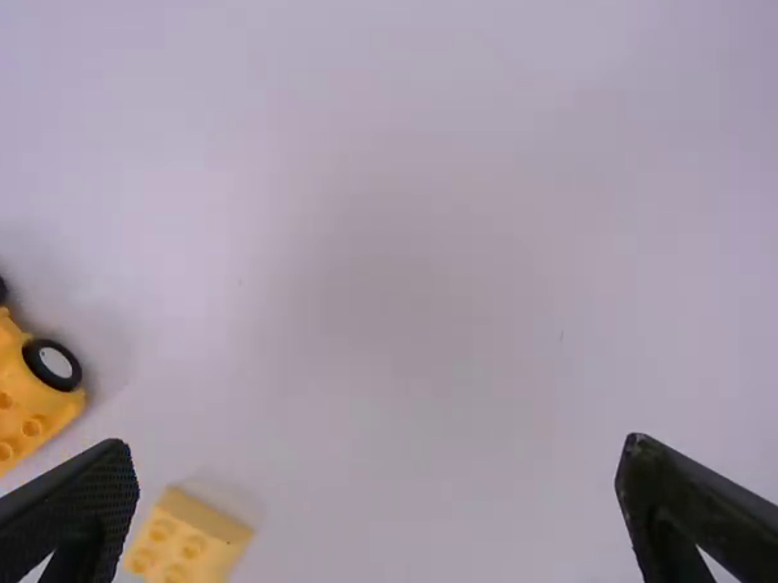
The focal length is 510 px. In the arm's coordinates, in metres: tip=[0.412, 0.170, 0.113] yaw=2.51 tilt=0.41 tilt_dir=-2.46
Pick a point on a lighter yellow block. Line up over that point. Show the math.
Lighter yellow block: pixel (188, 543)
Spot straight below the gripper: (342, 336)
Error right in the image ≈ -0.072 m
Error up in the image ≈ -0.088 m
Image right, in the arm's axes = (cos(yaw), sin(yaw)) = (cos(2.51), sin(2.51)) = (-0.807, 0.590)
Image up, in the arm's axes = (-sin(yaw), cos(yaw)) = (-0.590, -0.807)
Move = error right * image right + error up * image up = -0.072 * (-0.807, 0.590) + (-0.088) * (-0.590, -0.807) = (0.110, 0.029) m
Target = tip + move = (0.412, 0.170) + (0.110, 0.029) = (0.522, 0.199) m
Distance to move = sqrt(0.110^2 + 0.029^2) = 0.114 m
Lined up before the move (within 0.02 m)? 0.114 >= 0.02, so no
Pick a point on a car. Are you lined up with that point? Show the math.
Car: pixel (19, 378)
Spot straight below the gripper: (342, 336)
Error right in the image ≈ -0.132 m
Error up in the image ≈ -0.009 m
Image right, in the arm's axes = (cos(yaw), sin(yaw)) = (cos(2.51), sin(2.51)) = (-0.807, 0.590)
Image up, in the arm's axes = (-sin(yaw), cos(yaw)) = (-0.590, -0.807)
Move = error right * image right + error up * image up = -0.132 * (-0.807, 0.590) + (-0.009) * (-0.590, -0.807) = (0.112, -0.071) m
Target = tip + move = (0.412, 0.170) + (0.112, -0.071) = (0.524, 0.099) m
Distance to move = sqrt(0.112^2 + (-0.071)^2) = 0.133 m
Lined up (within 0.02 m)? 0.133 >= 0.02, so no
